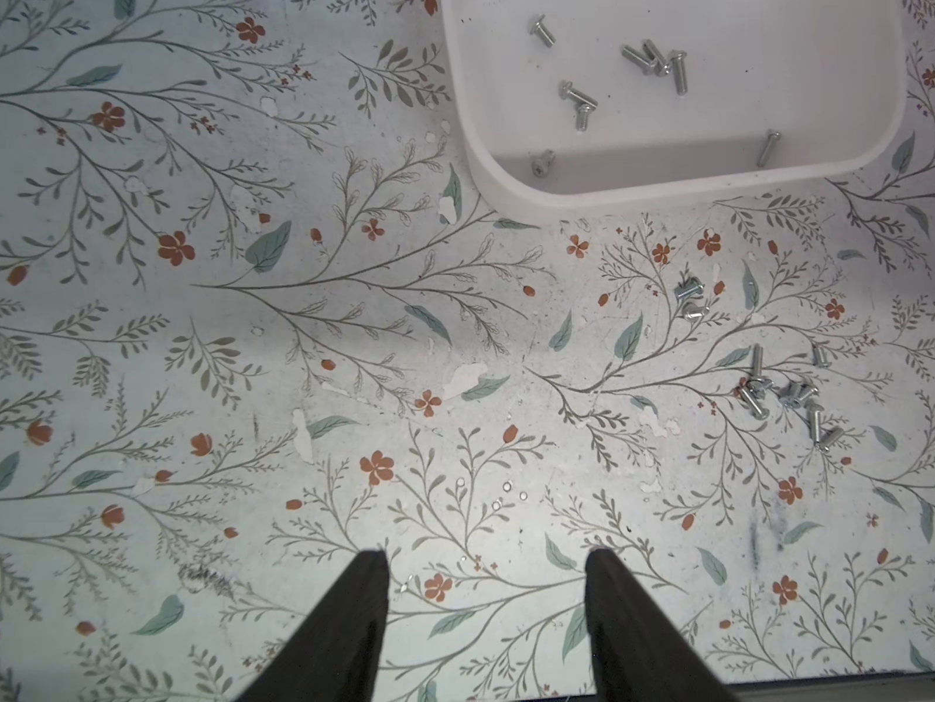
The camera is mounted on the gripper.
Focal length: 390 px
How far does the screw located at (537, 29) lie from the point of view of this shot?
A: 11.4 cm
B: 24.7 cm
B
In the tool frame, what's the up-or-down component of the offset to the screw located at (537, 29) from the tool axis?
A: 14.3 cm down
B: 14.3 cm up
B
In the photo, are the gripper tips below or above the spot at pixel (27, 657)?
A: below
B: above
B
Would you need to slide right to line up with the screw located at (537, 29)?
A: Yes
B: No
A
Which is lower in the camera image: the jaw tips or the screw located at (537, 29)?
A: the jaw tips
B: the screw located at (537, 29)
A
